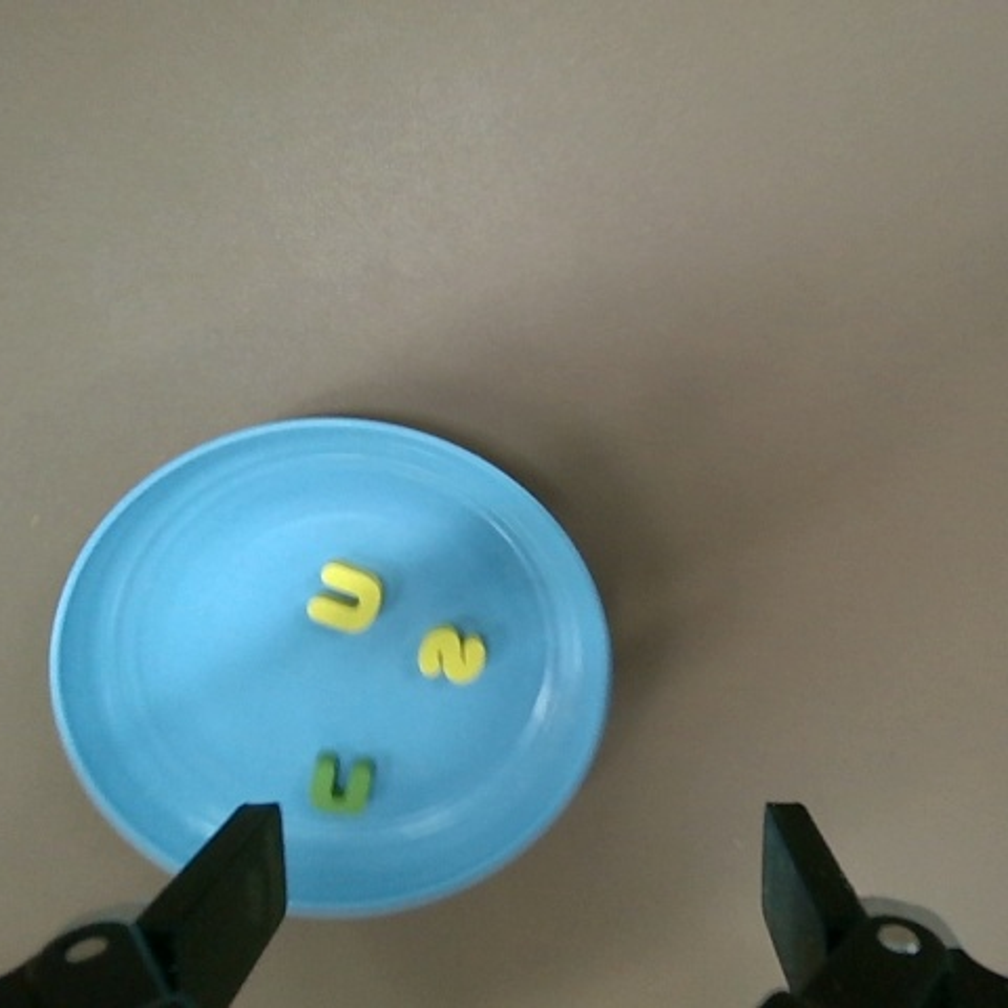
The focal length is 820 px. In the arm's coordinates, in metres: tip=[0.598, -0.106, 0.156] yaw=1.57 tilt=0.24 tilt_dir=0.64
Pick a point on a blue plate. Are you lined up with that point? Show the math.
Blue plate: pixel (204, 694)
Spot straight below the gripper: (492, 567)
Error right in the image ≈ -0.111 m
Error up in the image ≈ -0.043 m
Image right, in the arm's axes = (cos(yaw), sin(yaw)) = (cos(1.57), sin(1.57)) = (0.001, 1.000)
Image up, in the arm's axes = (-sin(yaw), cos(yaw)) = (-1.000, 0.001)
Move = error right × image right + error up × image up = -0.111 × (0.001, 1.000) + (-0.043) × (-1.000, 0.001) = (0.043, -0.111) m
Target = tip + move = (0.598, -0.106) + (0.043, -0.111) = (0.641, -0.217) m
Distance to move = √(0.043² + (-0.111)²) = 0.119 m
Lined up (within 0.02 m)? 0.119 ≥ 0.02, so no
